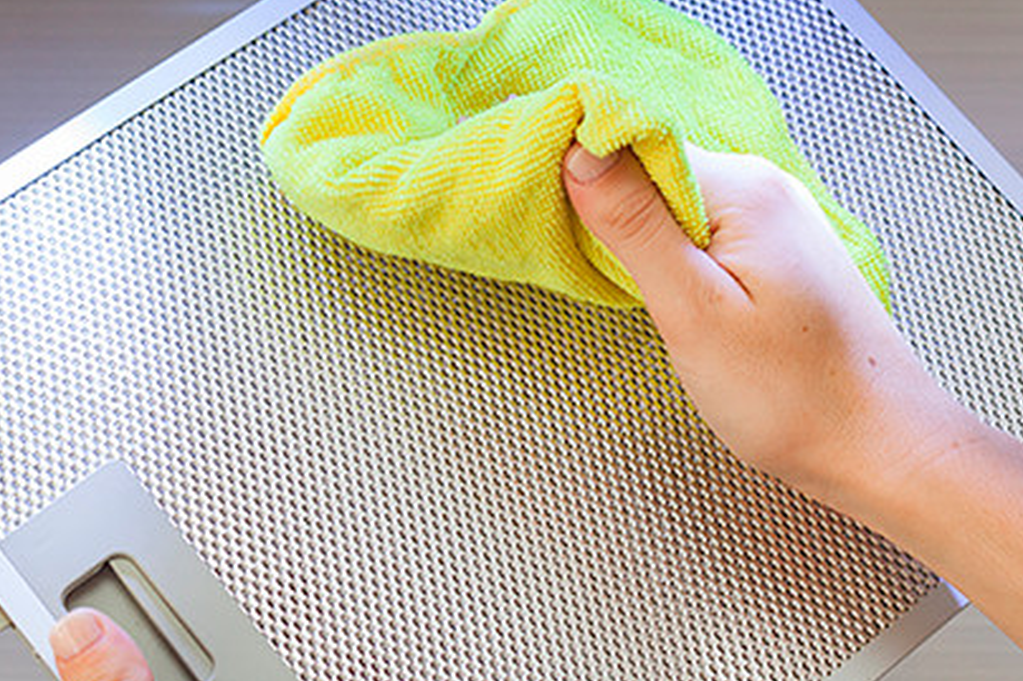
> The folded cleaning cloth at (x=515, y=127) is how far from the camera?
19.2 inches
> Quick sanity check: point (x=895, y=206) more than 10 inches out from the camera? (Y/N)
Y
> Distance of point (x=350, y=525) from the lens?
20.7 inches
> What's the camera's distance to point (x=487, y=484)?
21.0 inches
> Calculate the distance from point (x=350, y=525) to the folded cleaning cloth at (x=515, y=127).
4.9 inches
